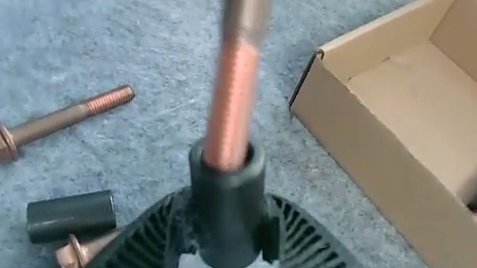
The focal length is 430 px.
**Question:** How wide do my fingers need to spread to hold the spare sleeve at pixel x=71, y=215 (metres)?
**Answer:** About 0.016 metres.

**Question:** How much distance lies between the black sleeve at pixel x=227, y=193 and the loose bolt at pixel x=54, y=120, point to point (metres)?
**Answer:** About 0.146 metres.

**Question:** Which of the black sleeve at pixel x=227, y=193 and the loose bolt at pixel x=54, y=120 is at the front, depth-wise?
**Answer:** The black sleeve.

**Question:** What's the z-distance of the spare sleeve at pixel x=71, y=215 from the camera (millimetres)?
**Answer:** About 181 millimetres.

